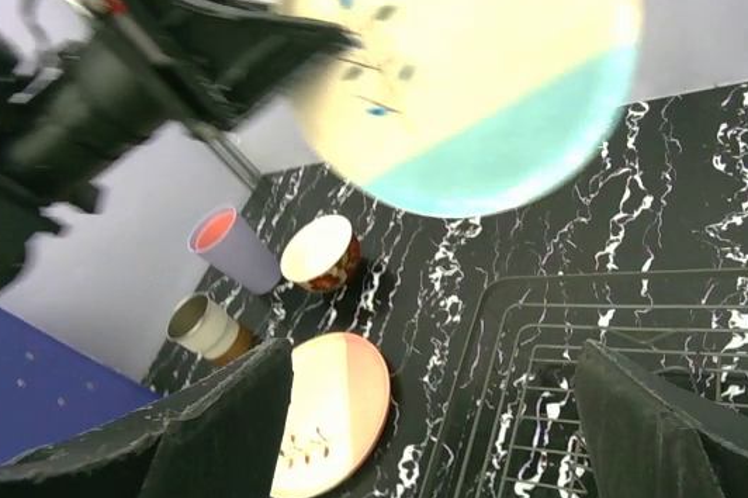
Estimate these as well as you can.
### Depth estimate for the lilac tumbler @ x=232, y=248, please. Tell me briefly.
About 31.0 inches.

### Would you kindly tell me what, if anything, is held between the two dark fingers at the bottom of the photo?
Nothing that can be seen.

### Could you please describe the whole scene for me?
A black surface with white marble-like veins holds a wire rack, a cream and pink plate, a patterned bowl, a lilac tumbler with a pinkish inside, and a cream and brown cup. Above them, a dark robotic arm reaches in from the upper left beside a raised cream and teal plate. Two dark gripper fingers show at the bottom of the view, and there is a blue area at the lower left.

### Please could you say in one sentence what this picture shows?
It shows a robot's close-up view of dishes and a wire rack on a black, white-veined surface, with a plate raised in the air near a dark robotic arm.

